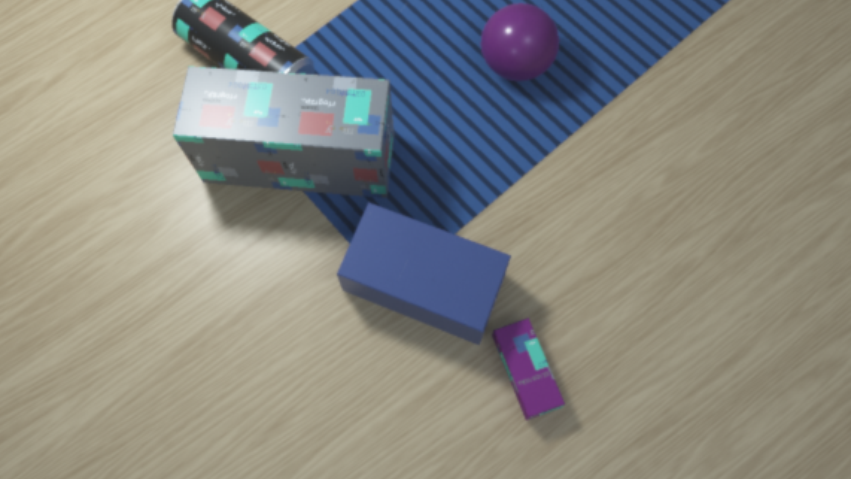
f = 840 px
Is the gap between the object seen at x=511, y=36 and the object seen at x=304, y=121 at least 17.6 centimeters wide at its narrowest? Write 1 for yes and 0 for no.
0

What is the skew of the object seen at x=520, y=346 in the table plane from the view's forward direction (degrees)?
Roughly 20°

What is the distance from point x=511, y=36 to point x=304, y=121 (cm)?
Roughly 19.2 centimeters

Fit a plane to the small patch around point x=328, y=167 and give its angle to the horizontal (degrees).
Roughly 90°

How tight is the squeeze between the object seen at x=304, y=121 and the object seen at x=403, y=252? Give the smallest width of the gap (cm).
Roughly 2.3 centimeters

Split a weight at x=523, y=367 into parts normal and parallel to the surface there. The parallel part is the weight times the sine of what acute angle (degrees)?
Roughly 0°

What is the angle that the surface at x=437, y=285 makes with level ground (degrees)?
Roughly 0°

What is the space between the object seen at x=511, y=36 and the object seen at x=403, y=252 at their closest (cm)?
Roughly 15.6 centimeters

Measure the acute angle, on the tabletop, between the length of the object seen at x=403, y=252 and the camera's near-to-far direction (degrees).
Roughly 68°

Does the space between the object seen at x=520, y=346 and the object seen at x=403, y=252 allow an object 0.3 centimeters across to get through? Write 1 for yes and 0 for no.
1

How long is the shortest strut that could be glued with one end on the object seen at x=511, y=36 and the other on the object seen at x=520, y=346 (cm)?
Roughly 20.4 centimeters

